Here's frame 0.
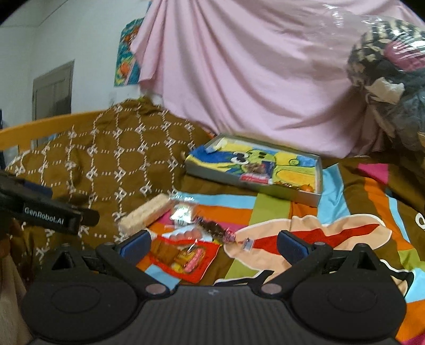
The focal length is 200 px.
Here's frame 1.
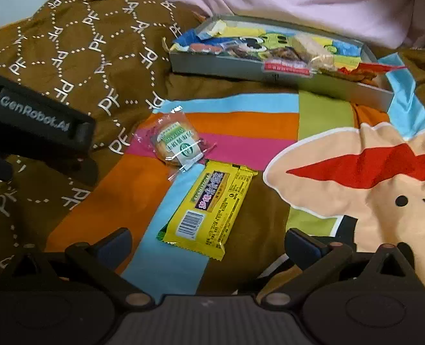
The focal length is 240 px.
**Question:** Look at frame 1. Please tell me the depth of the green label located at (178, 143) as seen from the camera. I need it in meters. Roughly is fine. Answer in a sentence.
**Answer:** Its depth is about 0.25 m.

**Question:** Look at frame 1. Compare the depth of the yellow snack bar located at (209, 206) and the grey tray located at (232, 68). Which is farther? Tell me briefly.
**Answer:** Probably the grey tray.

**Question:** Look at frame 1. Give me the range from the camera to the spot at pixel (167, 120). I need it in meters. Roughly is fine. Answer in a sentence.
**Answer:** The depth is 0.27 m.

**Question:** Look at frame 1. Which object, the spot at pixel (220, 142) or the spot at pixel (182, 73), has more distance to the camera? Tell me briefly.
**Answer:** The spot at pixel (182, 73).

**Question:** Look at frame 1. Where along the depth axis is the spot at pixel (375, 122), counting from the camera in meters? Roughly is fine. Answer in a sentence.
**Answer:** It's roughly 0.27 m from the lens.

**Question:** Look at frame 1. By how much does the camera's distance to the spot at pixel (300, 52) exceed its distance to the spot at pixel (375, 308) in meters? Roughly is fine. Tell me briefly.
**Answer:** Around 0.30 m deeper.

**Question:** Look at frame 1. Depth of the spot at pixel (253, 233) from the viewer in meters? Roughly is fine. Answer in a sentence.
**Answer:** The depth is 0.19 m.

